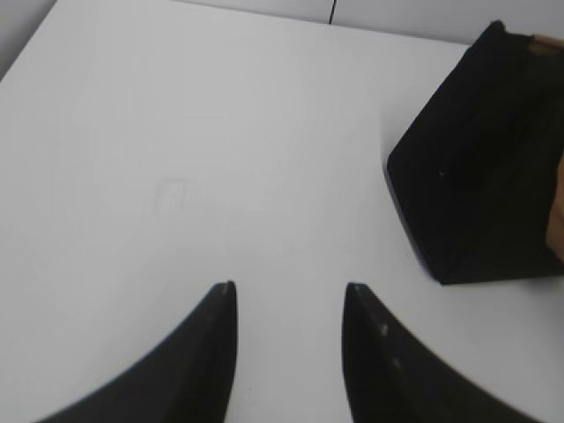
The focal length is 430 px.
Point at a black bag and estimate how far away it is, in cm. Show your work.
Position in the image: (472, 166)
Endpoints: (475, 42), (475, 281)
Size in pixels = 281 - 42 = 239 px
Physical size ≈ 18.3 cm
Distance = focal length × physical size / size in pixels = 430 × 18.3 / 239 = 32.9 cm
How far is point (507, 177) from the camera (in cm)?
29.3
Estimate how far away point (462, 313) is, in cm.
34.1
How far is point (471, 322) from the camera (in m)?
0.336
